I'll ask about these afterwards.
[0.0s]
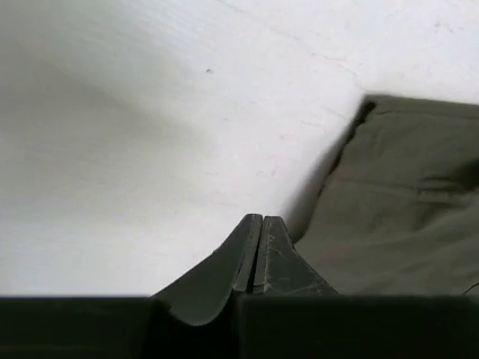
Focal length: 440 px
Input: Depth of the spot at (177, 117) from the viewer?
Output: About 20.3 cm.
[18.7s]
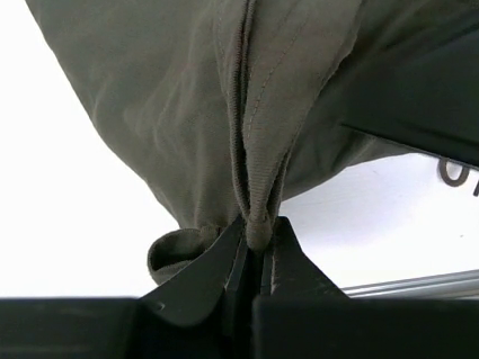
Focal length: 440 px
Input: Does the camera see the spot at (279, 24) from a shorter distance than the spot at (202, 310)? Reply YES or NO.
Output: NO.
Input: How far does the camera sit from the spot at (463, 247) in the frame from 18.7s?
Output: About 36.4 cm.
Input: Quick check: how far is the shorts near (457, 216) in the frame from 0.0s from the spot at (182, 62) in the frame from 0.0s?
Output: About 22.3 cm.
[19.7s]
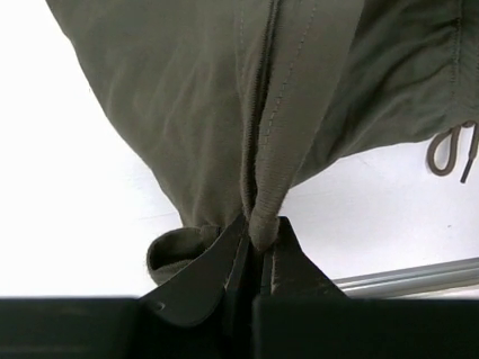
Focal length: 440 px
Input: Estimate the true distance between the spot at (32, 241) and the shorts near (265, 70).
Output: About 31.5 cm.
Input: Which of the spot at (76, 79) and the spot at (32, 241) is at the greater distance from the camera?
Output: The spot at (32, 241).
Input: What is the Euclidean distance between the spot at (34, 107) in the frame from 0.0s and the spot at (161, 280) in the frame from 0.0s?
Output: About 13.7 cm.
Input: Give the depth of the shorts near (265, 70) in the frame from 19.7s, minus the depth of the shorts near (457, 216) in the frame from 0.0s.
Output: -17.9 cm.
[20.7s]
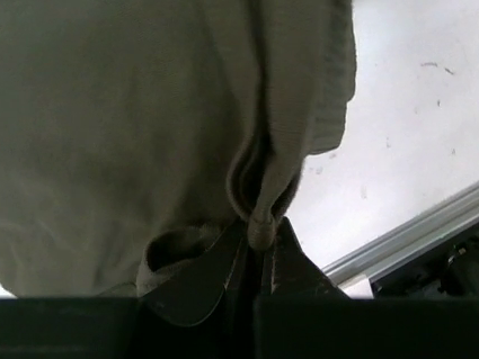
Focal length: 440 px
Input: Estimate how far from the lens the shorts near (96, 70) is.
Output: About 22.2 cm.
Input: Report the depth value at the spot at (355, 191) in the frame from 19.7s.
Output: About 35.7 cm.
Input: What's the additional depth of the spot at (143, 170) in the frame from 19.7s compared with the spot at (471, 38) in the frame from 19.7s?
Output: About 9.2 cm.
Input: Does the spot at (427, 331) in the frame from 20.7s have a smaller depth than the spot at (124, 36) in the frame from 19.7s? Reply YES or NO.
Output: YES.
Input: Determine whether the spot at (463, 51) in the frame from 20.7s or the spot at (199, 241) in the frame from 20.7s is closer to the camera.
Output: The spot at (199, 241) in the frame from 20.7s.
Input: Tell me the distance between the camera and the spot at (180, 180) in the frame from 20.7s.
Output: About 22.0 cm.
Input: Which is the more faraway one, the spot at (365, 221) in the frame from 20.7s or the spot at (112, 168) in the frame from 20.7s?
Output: The spot at (365, 221) in the frame from 20.7s.
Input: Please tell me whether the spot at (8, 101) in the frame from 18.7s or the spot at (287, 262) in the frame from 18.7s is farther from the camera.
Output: The spot at (8, 101) in the frame from 18.7s.
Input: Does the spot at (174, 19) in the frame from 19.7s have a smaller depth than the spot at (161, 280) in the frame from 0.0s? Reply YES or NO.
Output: YES.
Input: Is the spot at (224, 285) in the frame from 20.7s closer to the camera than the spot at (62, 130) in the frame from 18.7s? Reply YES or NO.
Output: YES.
